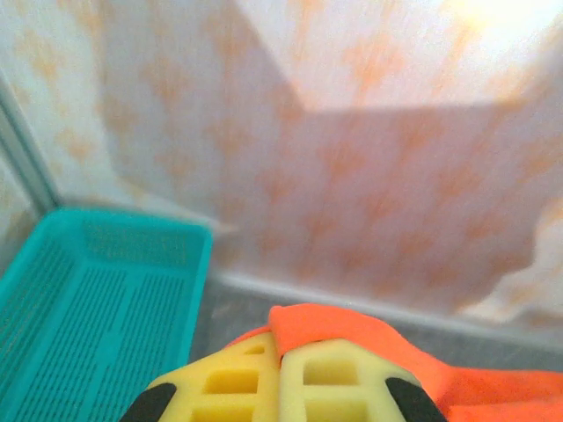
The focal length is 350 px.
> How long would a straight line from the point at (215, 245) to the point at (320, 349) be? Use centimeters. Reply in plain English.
The segment joining the point at (215, 245) and the point at (320, 349) has a length of 53 centimeters.
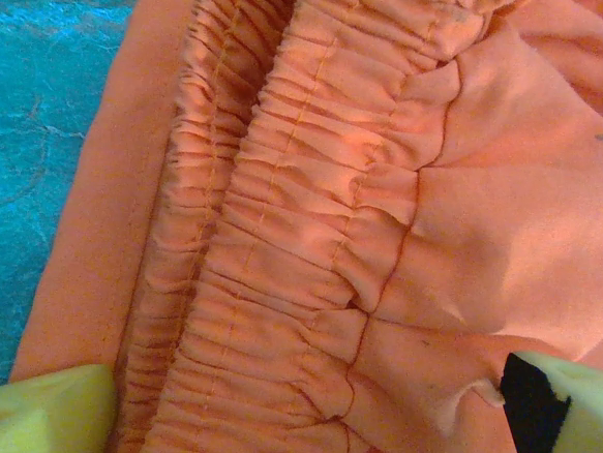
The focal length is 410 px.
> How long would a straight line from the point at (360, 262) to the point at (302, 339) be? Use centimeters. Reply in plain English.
The segment joining the point at (360, 262) and the point at (302, 339) has a length of 2 centimeters.
